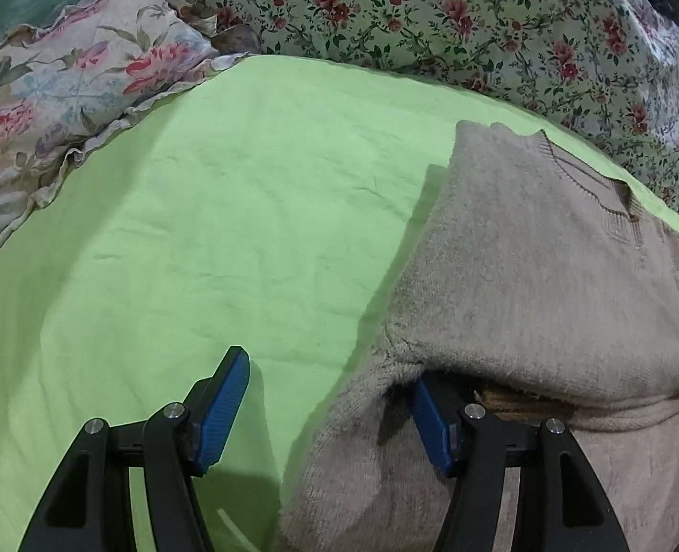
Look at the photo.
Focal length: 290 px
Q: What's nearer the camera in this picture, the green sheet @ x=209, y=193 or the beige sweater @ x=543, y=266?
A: That would be the beige sweater.
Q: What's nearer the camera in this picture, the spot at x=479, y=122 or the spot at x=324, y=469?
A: That would be the spot at x=324, y=469.
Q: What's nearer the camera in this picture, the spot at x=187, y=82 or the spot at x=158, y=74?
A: That would be the spot at x=158, y=74.
